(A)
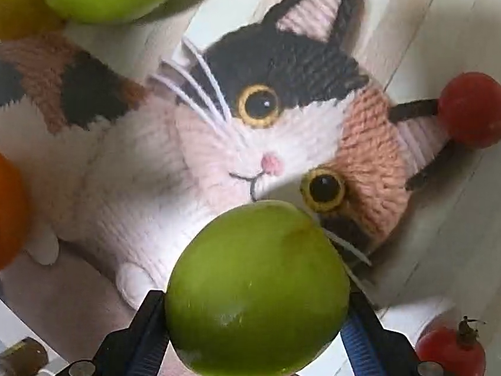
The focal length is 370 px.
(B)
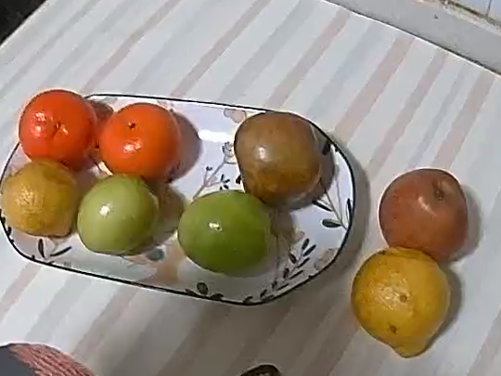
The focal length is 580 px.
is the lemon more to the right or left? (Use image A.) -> Left
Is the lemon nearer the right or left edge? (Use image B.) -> Right
